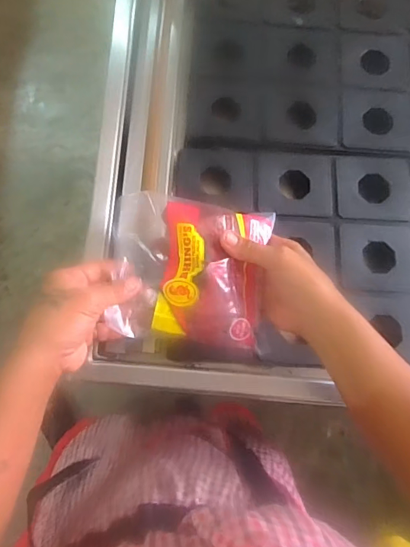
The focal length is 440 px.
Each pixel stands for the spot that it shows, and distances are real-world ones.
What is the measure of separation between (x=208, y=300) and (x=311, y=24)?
418 mm

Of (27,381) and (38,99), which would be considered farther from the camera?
(38,99)

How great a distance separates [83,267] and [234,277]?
0.457ft

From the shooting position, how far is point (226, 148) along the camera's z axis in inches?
21.04

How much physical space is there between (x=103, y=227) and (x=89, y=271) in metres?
0.075

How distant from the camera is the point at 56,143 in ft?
4.686

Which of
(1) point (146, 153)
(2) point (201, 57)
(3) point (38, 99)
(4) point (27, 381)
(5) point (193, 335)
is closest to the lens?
(4) point (27, 381)

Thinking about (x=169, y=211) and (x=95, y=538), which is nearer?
(x=95, y=538)

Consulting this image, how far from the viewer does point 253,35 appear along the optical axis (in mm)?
573

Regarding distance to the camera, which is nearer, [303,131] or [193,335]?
[193,335]

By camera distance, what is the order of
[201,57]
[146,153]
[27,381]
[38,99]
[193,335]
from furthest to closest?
[38,99] > [201,57] > [146,153] > [193,335] > [27,381]

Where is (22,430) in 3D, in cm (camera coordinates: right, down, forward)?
(-13.6, 11.4, 31.4)

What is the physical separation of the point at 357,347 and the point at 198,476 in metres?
0.171

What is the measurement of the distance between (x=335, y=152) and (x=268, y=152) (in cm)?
7.8

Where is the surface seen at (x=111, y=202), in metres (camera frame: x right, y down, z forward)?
(-0.103, -0.078, 0.459)

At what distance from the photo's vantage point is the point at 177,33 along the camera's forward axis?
1.778 ft

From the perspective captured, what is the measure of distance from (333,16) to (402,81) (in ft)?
0.409

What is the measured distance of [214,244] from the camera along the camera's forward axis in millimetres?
408

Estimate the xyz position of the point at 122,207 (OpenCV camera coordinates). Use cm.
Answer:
(-9.4, -7.6, 47.9)

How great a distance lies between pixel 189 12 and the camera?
0.555 metres

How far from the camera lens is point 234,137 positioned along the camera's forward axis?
538 millimetres

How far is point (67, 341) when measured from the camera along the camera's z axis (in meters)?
0.333

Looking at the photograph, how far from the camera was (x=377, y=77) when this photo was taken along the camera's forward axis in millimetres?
570
